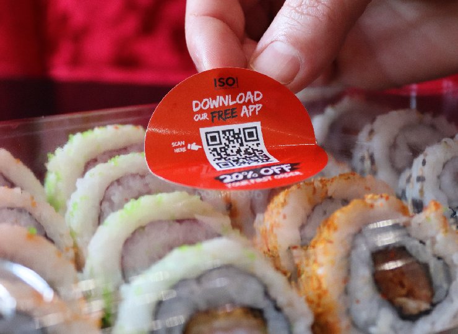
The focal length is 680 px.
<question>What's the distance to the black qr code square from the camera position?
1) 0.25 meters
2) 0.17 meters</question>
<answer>1</answer>
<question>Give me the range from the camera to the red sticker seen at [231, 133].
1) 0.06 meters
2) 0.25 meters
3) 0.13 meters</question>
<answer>2</answer>
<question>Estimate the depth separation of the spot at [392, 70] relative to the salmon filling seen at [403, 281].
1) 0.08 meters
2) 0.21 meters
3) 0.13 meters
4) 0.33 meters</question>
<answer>3</answer>
